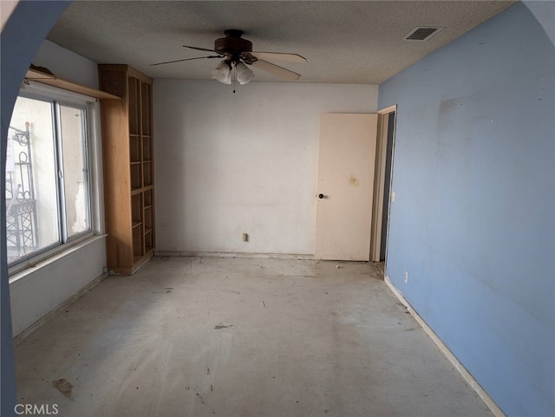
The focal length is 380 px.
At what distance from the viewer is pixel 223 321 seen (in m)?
3.49

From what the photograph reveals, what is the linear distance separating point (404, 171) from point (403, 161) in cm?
11

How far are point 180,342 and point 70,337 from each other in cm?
90

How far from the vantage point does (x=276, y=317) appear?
3.60 m

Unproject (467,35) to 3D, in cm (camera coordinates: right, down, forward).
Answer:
(136, -124, 273)

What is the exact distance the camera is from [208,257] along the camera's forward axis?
5.55 meters

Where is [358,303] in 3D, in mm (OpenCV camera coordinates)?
(842, 991, 3979)

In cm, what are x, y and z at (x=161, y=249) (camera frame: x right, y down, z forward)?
(-168, 59, 555)

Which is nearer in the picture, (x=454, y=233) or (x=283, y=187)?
(x=454, y=233)

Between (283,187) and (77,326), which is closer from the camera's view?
(77,326)

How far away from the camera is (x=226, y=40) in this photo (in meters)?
2.74

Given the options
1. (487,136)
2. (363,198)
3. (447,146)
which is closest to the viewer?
(487,136)

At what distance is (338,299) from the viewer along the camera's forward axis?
409cm

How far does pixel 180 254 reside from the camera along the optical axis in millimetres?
5551

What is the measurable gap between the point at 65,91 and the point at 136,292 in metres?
2.11

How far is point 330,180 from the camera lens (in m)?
5.30

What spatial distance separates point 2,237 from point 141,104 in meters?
4.25

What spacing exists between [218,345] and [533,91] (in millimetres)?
2703

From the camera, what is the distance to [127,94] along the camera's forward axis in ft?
14.0

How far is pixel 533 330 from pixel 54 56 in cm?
412

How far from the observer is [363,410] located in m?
2.33

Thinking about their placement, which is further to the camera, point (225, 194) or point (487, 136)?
point (225, 194)

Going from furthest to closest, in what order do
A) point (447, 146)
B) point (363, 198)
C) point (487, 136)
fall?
point (363, 198) → point (447, 146) → point (487, 136)
